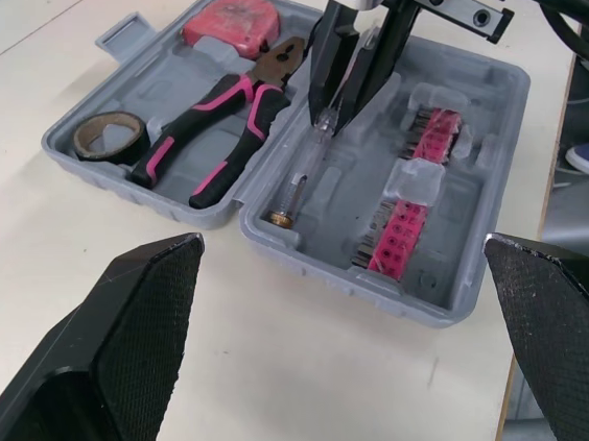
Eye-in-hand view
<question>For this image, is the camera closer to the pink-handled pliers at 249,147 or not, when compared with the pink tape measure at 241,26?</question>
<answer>yes</answer>
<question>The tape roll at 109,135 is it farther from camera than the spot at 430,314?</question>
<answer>yes</answer>
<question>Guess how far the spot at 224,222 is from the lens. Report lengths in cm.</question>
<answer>22.4 cm</answer>
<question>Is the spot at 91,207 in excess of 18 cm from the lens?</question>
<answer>yes</answer>
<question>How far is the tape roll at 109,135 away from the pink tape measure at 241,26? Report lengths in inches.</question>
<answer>4.9 in</answer>
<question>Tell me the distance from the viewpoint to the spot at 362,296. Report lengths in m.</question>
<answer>0.194 m</answer>
